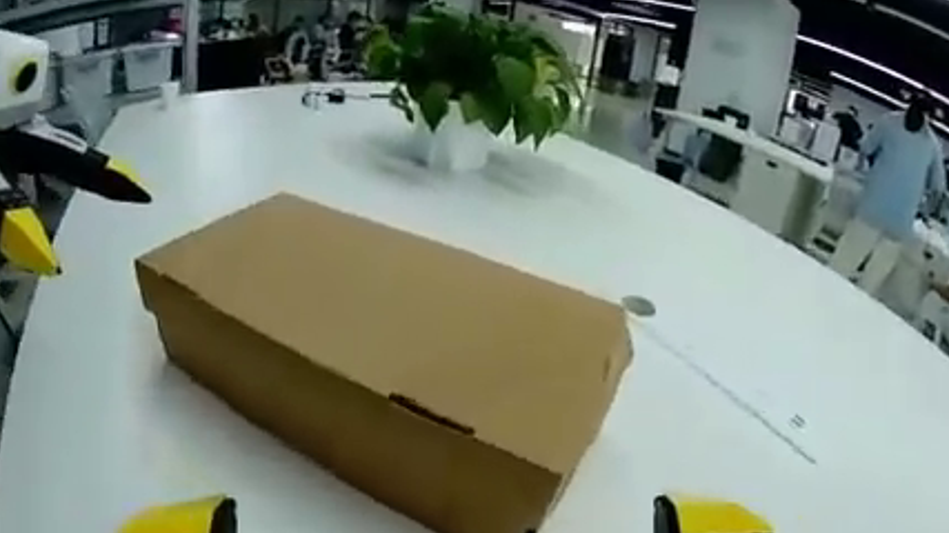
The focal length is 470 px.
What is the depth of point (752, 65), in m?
4.025
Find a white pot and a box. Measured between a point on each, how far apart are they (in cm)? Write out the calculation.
White pot: pixel (454, 149), depth ≈ 76.3 cm
Box: pixel (445, 378), depth ≈ 21.2 cm
Gap in the image plane ≈ 28.8 cm
Depth gap = 76.3 - 21.2 = 55.1 cm
Distance = √(gap in the image plane² + depth gap²) = √(28.8² + 55.1²) = 62.2 cm
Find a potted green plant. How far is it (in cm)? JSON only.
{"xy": [474, 78], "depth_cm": 65.9}
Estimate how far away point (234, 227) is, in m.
0.322
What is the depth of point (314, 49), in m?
5.239
